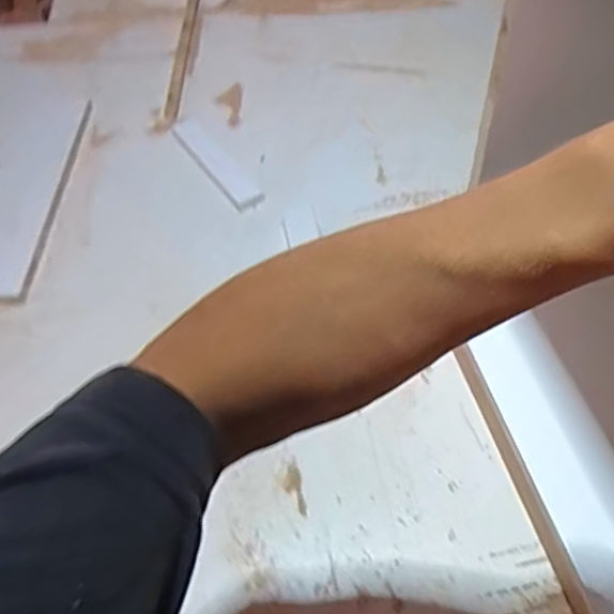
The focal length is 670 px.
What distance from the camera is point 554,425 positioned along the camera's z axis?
65.5cm

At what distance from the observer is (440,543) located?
0.668m

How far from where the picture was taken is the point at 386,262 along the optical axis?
0.279 meters

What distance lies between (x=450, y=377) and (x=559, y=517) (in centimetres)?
20.4

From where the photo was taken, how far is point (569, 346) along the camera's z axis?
884mm

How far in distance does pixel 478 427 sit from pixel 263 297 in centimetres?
50.1

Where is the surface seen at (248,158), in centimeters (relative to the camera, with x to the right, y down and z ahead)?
(-8.5, -22.3, 98.3)

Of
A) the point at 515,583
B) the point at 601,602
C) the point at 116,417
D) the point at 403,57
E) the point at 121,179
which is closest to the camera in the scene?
the point at 116,417

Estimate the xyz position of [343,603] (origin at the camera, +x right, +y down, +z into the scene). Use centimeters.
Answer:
(3.7, 26.6, 64.7)

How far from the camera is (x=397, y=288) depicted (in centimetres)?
27.6

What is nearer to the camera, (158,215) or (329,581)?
(329,581)

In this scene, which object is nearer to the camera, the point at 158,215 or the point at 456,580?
the point at 456,580

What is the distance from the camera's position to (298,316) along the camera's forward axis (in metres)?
0.290

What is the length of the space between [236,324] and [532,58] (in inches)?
12.51

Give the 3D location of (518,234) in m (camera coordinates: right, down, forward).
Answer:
(0.083, -0.029, 0.251)

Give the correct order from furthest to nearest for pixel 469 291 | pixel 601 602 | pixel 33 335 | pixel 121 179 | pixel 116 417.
pixel 121 179, pixel 33 335, pixel 601 602, pixel 116 417, pixel 469 291

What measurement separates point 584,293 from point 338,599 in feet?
1.631

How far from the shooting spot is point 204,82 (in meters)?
1.060

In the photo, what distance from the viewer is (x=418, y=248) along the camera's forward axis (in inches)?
10.65

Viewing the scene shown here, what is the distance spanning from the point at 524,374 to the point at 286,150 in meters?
0.503

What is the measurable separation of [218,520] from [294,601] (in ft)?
0.340

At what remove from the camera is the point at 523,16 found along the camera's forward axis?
0.442m

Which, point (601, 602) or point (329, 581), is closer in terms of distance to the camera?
point (601, 602)
